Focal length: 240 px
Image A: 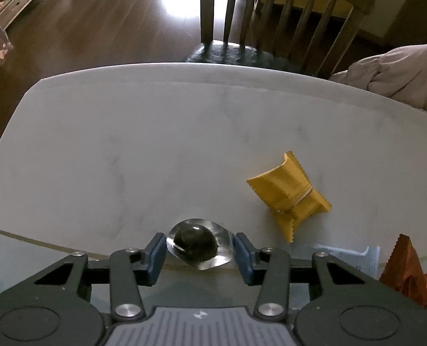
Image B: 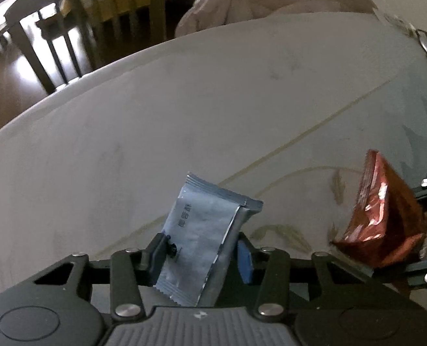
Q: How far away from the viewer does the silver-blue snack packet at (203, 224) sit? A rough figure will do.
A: 14cm
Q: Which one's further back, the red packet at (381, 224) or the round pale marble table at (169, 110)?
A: the round pale marble table
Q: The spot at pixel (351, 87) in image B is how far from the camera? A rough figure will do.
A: 26cm
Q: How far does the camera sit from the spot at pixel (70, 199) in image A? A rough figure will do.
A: 17cm
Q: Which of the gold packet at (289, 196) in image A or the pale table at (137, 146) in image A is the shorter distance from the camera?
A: the gold packet
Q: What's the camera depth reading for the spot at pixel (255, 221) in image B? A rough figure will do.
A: 18cm
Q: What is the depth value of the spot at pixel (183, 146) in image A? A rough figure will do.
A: 19cm
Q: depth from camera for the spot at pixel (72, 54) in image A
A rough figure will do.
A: 125cm
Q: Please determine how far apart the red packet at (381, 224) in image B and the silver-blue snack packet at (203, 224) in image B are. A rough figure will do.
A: 11cm
